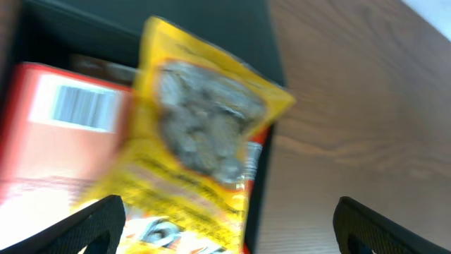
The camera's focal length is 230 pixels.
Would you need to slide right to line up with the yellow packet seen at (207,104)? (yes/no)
no
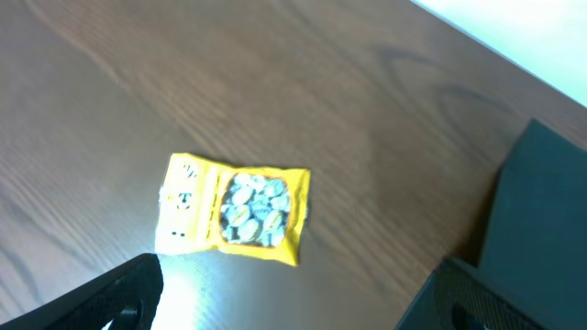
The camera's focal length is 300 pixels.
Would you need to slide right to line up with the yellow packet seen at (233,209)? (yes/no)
no
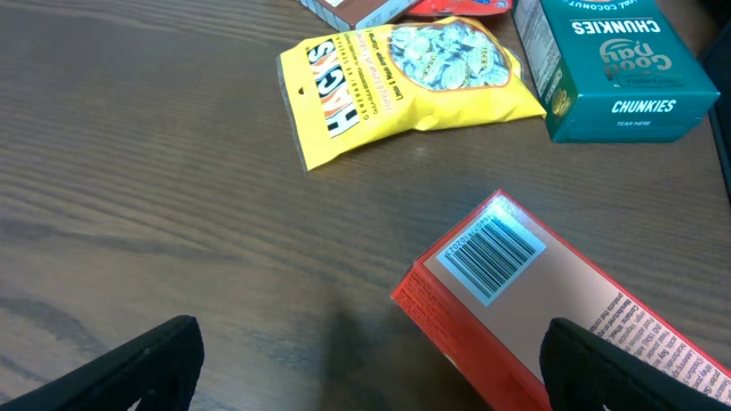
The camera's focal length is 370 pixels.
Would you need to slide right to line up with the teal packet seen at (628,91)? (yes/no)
yes
